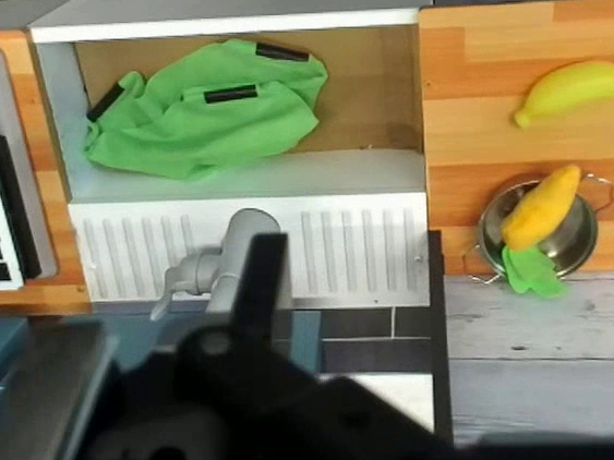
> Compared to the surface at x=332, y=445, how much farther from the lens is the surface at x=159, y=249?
26.8 inches.
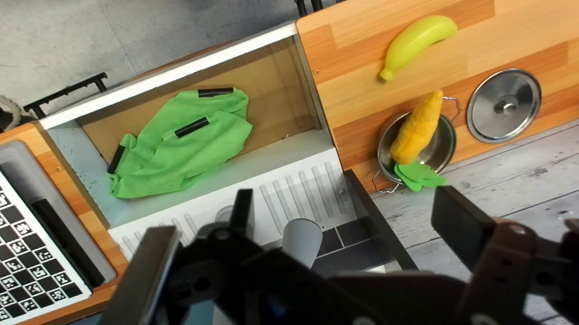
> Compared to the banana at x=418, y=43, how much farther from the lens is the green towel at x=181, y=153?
5.2 inches.
